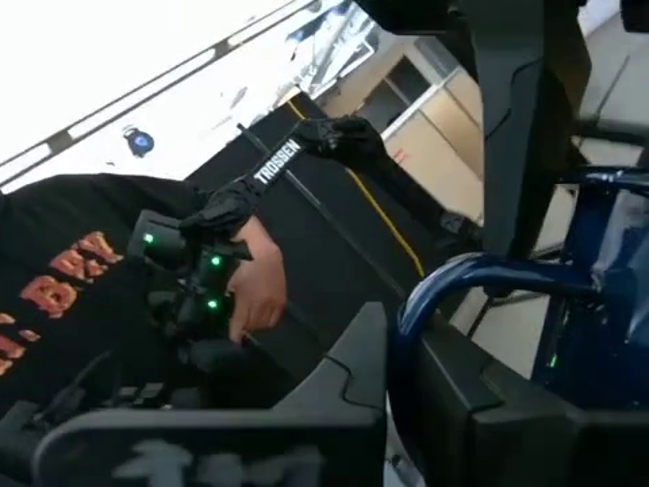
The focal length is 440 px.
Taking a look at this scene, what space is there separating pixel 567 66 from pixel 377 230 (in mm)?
2549

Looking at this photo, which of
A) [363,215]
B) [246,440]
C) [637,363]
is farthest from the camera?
[363,215]

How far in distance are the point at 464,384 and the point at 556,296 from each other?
0.049 m

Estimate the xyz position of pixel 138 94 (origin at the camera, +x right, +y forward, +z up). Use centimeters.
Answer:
(-111.9, 271.2, 90.3)

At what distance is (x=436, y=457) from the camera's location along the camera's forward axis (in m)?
0.072

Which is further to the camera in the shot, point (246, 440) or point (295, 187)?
point (295, 187)

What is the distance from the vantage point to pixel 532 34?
9.3cm

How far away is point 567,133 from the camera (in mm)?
101

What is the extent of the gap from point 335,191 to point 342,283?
54.5cm

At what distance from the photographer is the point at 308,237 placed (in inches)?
98.59

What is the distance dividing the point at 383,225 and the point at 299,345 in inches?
34.37

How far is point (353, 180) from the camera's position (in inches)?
104.17

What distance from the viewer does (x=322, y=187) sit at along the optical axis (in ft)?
8.470

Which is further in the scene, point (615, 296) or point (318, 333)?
point (318, 333)

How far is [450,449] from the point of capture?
0.212 ft

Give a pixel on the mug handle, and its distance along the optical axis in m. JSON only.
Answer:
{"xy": [484, 276], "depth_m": 0.087}

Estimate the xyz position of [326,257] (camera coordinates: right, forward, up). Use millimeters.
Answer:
(16, 2510, -82)

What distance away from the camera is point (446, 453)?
0.066 metres
